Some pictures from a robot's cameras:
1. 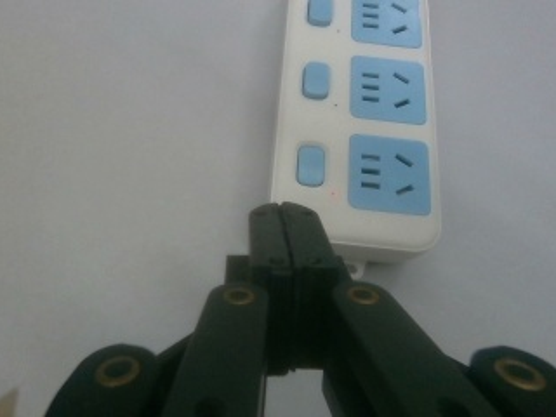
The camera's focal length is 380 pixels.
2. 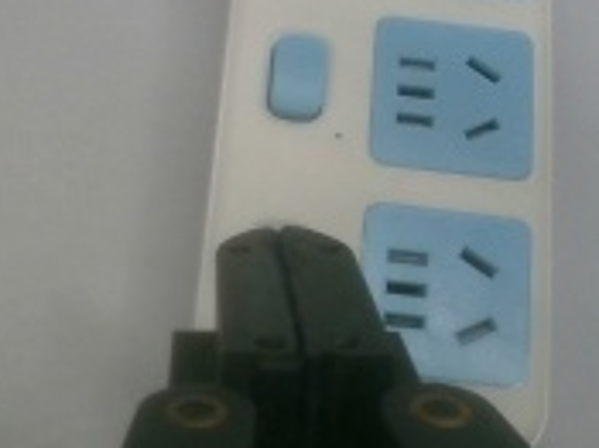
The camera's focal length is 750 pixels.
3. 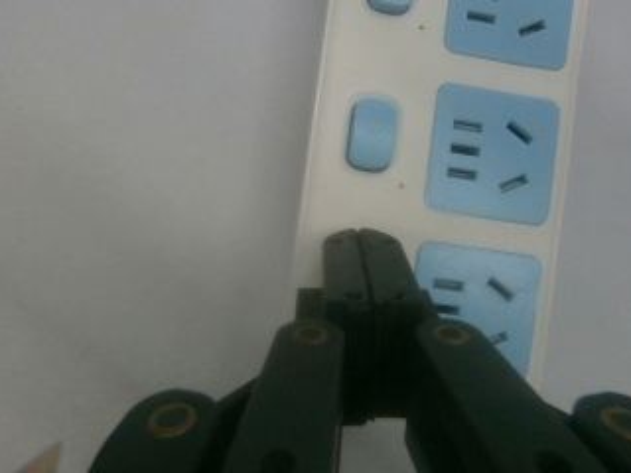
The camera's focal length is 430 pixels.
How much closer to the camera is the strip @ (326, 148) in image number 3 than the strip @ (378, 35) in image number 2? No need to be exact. 0.05 metres
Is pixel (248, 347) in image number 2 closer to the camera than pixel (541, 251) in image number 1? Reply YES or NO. YES
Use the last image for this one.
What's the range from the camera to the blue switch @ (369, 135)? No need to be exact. 0.11 metres
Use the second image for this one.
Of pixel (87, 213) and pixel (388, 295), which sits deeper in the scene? Pixel (87, 213)
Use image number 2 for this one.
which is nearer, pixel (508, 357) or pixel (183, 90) Pixel (508, 357)
